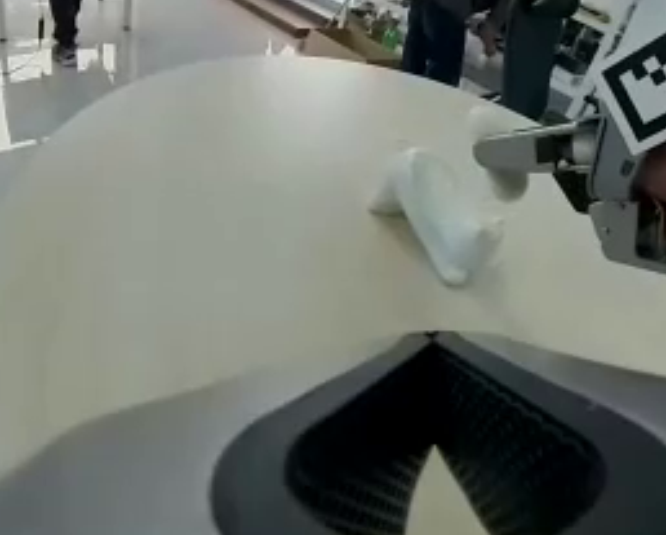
### What's the distance from my viewpoint to the surface at (383, 11) in cm?
Judging by eye, the surface at (383, 11) is 261.6 centimetres from the camera.

### whats closer to the camera the surface at (267, 120) or the surface at (60, 91)
Checking the surface at (267, 120) against the surface at (60, 91), the one with less depth is the surface at (267, 120).

### distance the surface at (383, 16) and the soap near (434, 213)
(in cm)
The distance from the surface at (383, 16) to the soap near (434, 213) is 290.1 centimetres.

### Camera distance of the soap near (434, 213) in cm?
The soap near (434, 213) is at a depth of 38.5 centimetres.

### From this vantage point, how far off is the surface at (231, 130) in cm?
The depth of the surface at (231, 130) is 49.0 centimetres.

### Where along the depth axis is the surface at (383, 16), counting from the camera in cm?
The estimated depth of the surface at (383, 16) from the camera is 258.9 centimetres.

### Less than 500 centimetres from the camera: is that where the surface at (388, 16) is? Return a boolean.
true

